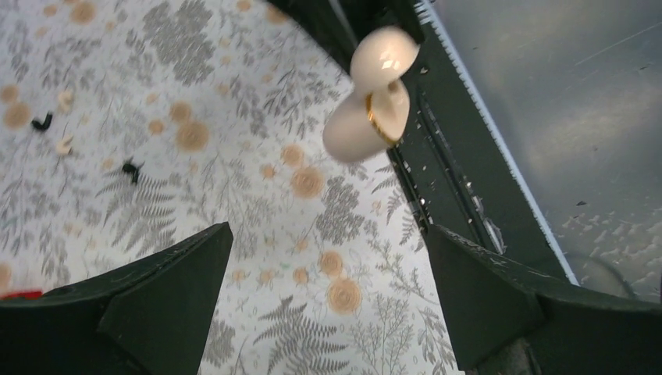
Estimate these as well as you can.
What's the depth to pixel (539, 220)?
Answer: 0.402 m
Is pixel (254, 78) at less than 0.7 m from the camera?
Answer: yes
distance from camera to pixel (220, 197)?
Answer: 0.434 m
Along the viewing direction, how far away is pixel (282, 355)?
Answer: 0.388 m
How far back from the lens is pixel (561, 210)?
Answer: 0.403 m
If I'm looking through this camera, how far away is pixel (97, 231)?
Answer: 0.433 m
